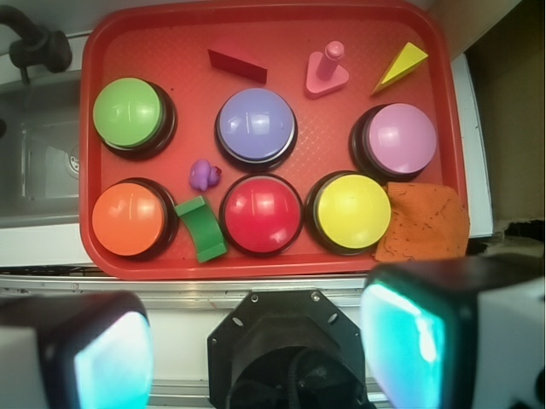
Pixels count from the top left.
distance from camera to the red tray located at <444, 111> ... 0.338 m
distance from camera to the pink button located at <398, 138> ... 0.309 m
the red tray located at <444, 111> ↔ the pink button located at <398, 138> distance ... 0.092 m
camera range to the orange cloth located at <425, 221> ... 0.313 m
Euclidean distance the point at <266, 186> to the orange cloth located at <425, 221> ... 0.185 m
the point at <350, 142> depth ... 0.347 m
the point at <84, 273> depth value ... 0.350 m
the point at <160, 212> distance from viewpoint ... 0.306 m
